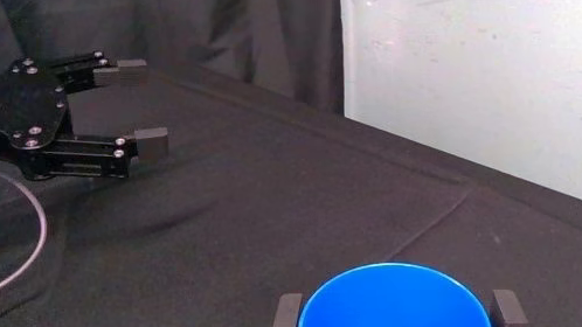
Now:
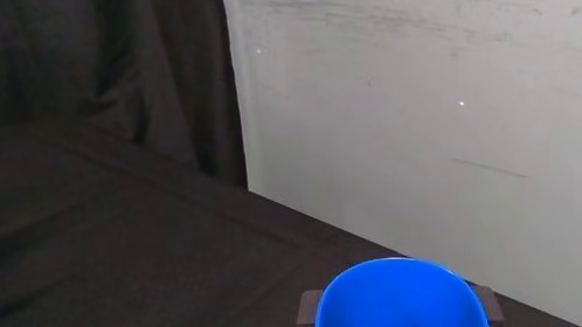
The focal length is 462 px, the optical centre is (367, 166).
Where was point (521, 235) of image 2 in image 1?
out of view
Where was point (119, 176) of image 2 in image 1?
[248, 113]
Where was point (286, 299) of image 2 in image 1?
[463, 233]
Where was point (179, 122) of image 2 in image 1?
[284, 74]
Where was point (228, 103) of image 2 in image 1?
[333, 57]
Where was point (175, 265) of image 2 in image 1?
[331, 194]
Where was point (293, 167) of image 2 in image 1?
[395, 127]
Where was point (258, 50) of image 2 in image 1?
[369, 2]
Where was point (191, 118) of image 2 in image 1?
[295, 71]
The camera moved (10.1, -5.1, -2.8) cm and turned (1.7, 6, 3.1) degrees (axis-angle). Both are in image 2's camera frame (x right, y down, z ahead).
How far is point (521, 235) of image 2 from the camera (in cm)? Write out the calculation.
Match in image 1: out of view, so can't triangulate
Estimated depth ≈ 66.9 cm
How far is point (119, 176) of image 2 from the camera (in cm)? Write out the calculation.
Match in image 1: (248, 113)
Lens distortion: small
Without the rotation = (248, 113) rotated by (-1.7, -6, -3.1) degrees = (193, 133)
Disparity in x = 193 − 119 = 74 px
Pixels from centre = 193 − 367 = -174 px
Depth = (focal length × move right − pixels from centre × move ahead) / disparity = (462 × 10.1 − (-174) × (-2.8)) / 74 = (4666.2 − 487.2) / 74 = 4179 / 74 = 56.5 cm
